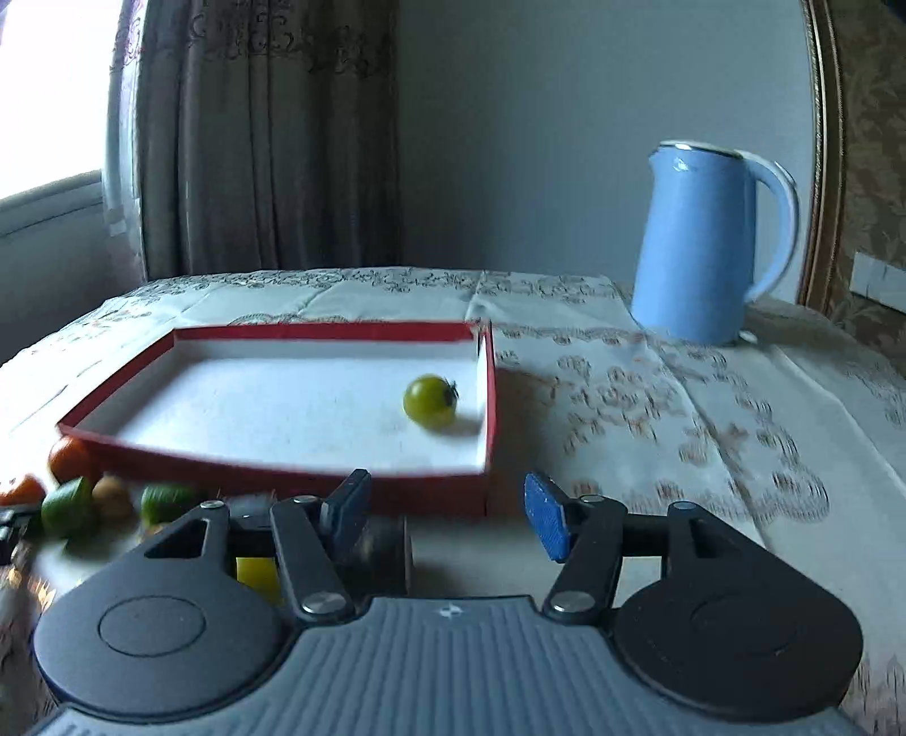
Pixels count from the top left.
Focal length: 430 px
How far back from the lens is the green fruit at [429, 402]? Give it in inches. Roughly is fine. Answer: about 11 in
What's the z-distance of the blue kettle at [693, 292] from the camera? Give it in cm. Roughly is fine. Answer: about 41 cm
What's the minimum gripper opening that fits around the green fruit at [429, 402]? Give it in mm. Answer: about 35 mm
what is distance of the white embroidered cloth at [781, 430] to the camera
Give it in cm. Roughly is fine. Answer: about 27 cm
